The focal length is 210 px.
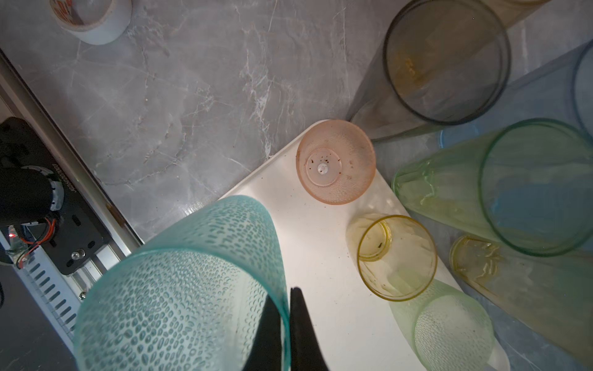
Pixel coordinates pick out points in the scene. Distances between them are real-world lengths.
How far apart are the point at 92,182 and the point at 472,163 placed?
40.9 cm

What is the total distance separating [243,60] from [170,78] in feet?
0.328

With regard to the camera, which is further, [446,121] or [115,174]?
[115,174]

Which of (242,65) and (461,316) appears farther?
(242,65)

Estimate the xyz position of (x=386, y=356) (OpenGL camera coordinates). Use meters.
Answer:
(0.124, -0.211, -0.264)

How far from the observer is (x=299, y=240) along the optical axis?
26.8 centimetres

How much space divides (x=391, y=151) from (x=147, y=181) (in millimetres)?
324

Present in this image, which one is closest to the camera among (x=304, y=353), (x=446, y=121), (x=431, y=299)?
(x=304, y=353)

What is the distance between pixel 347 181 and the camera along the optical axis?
24.2cm

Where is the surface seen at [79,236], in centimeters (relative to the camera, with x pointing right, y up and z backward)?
(-27.0, -6.8, -26.7)

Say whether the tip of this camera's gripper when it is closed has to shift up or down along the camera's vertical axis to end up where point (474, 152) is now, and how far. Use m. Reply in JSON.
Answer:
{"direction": "up", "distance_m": 0.068}

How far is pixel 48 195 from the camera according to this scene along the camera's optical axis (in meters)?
0.255

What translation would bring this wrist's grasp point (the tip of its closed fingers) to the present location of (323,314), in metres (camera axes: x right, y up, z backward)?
(0.044, -0.111, -0.172)

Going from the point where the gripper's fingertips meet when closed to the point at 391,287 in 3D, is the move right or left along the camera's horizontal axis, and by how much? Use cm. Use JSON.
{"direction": "right", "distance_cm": 10.2}

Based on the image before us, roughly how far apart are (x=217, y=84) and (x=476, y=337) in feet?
1.230

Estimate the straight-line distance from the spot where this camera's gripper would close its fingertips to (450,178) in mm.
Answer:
149

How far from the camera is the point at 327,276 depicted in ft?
0.876

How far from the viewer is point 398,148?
0.273 m

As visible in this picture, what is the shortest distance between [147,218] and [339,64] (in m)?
0.317

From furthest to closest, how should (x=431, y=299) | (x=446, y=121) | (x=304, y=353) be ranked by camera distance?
(x=431, y=299) > (x=446, y=121) > (x=304, y=353)

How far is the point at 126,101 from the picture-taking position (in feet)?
0.911

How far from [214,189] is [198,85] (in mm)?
131

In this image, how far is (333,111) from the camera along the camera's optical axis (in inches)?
10.83

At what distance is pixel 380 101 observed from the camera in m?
0.155

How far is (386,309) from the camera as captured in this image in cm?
26.6

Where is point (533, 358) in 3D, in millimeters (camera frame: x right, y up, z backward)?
(312, -214, -267)

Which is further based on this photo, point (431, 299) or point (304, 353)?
point (431, 299)
